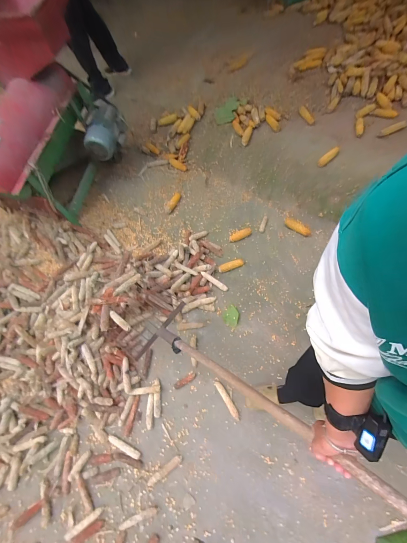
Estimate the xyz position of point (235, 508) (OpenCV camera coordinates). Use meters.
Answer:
(0.128, 0.932, 0.932)

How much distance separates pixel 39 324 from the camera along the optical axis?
132.5 centimetres

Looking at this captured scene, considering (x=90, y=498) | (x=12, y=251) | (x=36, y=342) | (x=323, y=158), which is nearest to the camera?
(x=90, y=498)

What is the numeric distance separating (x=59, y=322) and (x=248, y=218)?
46.29 inches

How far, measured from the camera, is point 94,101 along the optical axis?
1.560 metres

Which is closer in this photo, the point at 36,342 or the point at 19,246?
the point at 36,342

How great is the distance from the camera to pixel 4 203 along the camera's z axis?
4.583ft

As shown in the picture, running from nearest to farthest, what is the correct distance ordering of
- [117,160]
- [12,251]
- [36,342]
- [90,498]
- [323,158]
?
[90,498] < [36,342] < [12,251] < [323,158] < [117,160]

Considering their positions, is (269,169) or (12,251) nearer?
(12,251)

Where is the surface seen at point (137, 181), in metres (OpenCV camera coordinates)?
(-0.464, -0.633, 1.807)

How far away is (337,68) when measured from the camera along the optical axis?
5.885 feet

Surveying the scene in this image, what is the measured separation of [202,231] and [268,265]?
45.1cm

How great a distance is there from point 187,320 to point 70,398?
649 mm

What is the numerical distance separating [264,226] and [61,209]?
1.153 meters

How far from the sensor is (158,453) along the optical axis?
1.048 meters

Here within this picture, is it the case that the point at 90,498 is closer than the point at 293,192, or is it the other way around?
the point at 90,498

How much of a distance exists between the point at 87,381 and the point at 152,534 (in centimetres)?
64.8

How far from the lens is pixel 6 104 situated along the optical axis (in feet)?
3.806

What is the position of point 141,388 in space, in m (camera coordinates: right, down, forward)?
(-0.288, 0.552, 1.156)

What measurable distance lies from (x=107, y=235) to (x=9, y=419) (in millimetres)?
1031

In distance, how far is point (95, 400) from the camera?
1148mm

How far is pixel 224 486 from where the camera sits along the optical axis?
0.966m

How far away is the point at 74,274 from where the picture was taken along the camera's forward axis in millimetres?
1403
